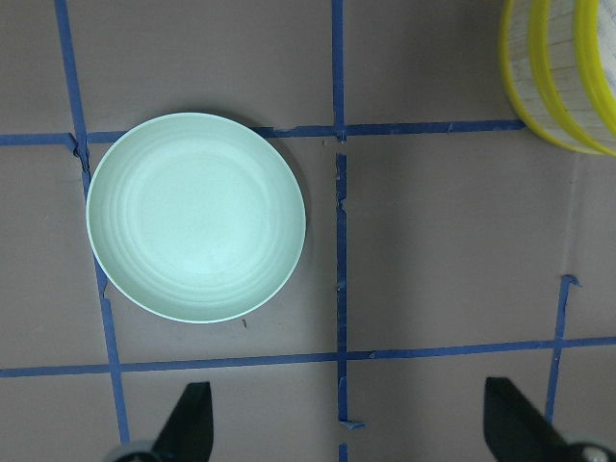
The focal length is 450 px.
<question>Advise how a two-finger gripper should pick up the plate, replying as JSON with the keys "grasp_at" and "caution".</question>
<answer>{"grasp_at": "the rim, with one finger on each side of the edge", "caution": "grip gently and keep it level while lifting"}</answer>
<question>camera to pixel (591, 428) distance pls</question>
<answer>about 20.7 inches</answer>
<question>Determine the distance from the green plate at (196, 218) to the point at (559, 77).</question>
<answer>about 13.0 inches</answer>
<question>From this vantage point, how far off is the green plate at (196, 218)?</question>
<answer>about 17.0 inches</answer>
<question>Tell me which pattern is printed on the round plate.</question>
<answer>The plate has no printed pattern; it is plain.</answer>
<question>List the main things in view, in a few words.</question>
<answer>Pale green plate, yellow-rimmed white object, blue tape lines, dark gripper fingers</answer>
<question>Are the camera and pixel (227, 41) less than 11 inches apart? Reply YES or NO.</question>
<answer>NO</answer>
